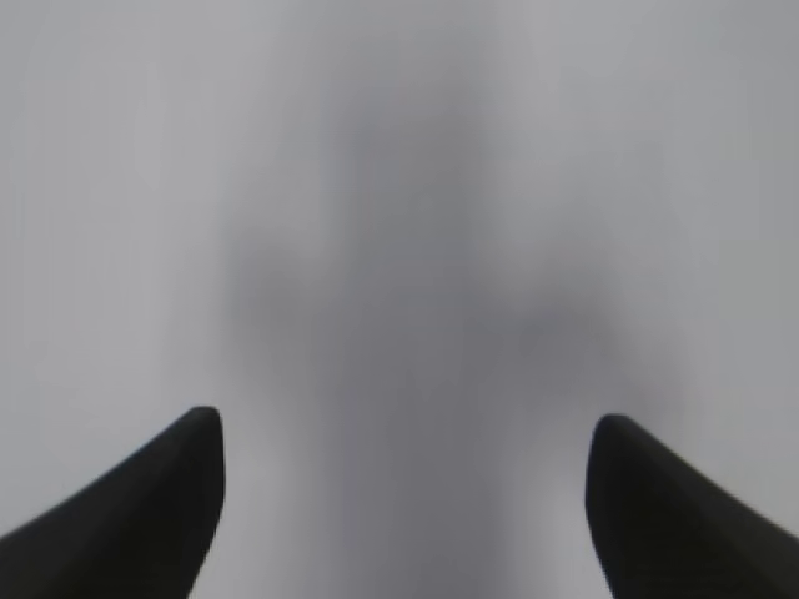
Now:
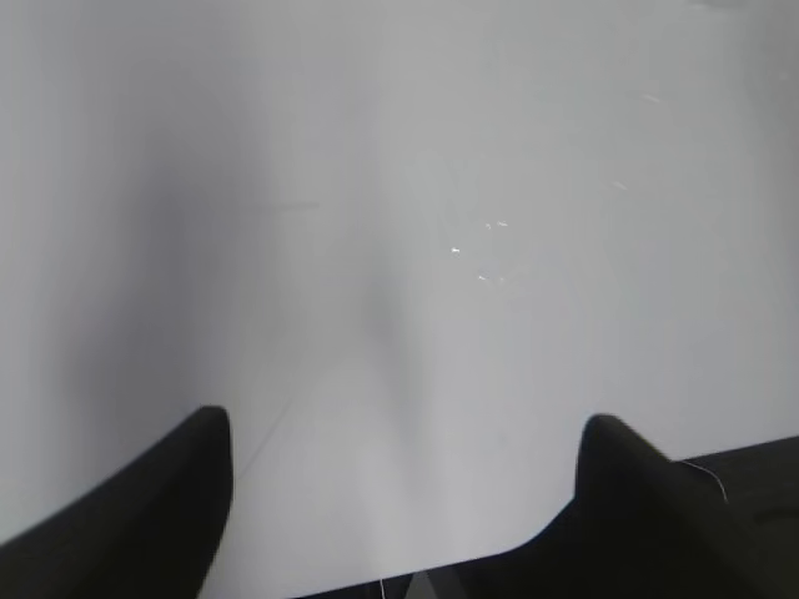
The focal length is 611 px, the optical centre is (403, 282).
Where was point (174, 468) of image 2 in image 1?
on the gripper
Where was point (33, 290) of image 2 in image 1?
out of view
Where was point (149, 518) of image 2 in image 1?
on the gripper
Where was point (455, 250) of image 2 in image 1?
out of view
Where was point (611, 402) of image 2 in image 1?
out of view
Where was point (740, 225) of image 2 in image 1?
out of view
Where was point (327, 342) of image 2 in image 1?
out of view
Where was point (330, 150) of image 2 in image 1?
out of view
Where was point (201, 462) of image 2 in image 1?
on the gripper
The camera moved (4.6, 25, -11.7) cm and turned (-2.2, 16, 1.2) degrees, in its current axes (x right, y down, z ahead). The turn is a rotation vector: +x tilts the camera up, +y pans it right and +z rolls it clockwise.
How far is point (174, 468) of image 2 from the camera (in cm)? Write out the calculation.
In image 1: it moves with the camera, so can't triangulate
Estimated depth ≈ 9.3 cm
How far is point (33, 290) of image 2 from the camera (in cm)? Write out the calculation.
In image 1: out of view, so can't triangulate
Estimated depth ≈ 27.6 cm
